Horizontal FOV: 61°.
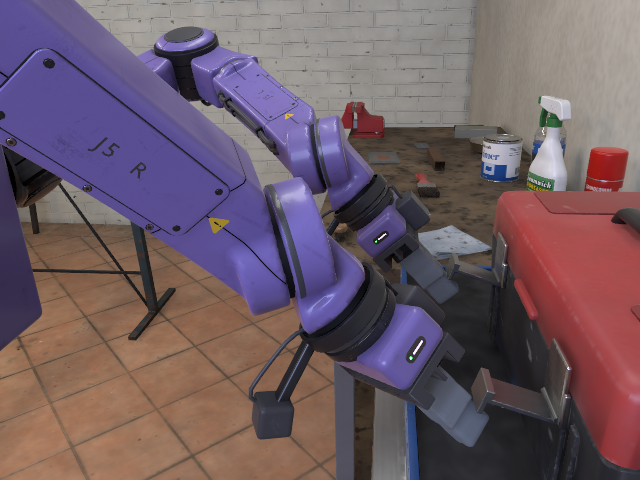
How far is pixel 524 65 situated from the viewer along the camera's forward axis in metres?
1.959

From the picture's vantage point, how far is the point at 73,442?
1879 millimetres

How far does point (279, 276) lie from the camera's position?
31.7cm

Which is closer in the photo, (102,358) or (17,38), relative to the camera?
(17,38)

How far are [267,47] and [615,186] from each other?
8.912 ft

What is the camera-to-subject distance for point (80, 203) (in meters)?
3.949

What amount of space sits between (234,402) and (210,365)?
0.282 metres

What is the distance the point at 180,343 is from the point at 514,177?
163.8 cm

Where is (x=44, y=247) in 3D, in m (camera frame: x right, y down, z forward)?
(-1.838, 0.050, 3.590)

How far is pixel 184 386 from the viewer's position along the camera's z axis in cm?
215.6

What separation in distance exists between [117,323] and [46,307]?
47.1cm

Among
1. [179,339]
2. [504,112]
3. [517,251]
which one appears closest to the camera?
[517,251]

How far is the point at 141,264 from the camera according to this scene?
259.6cm

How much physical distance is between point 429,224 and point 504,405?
860 millimetres

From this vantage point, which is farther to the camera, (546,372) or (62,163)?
(546,372)

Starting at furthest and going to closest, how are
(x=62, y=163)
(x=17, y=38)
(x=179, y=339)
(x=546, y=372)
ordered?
(x=179, y=339)
(x=546, y=372)
(x=62, y=163)
(x=17, y=38)

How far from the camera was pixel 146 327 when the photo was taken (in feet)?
8.488

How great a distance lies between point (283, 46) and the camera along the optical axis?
3.320 meters

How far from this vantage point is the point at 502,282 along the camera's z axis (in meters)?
0.591

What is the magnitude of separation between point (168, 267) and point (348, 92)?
5.061ft

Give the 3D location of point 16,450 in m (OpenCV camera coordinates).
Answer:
(-1.043, 0.724, 1.850)

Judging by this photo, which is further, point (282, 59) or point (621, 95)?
point (282, 59)

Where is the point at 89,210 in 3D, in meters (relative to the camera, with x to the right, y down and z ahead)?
(-1.695, -0.217, 3.957)
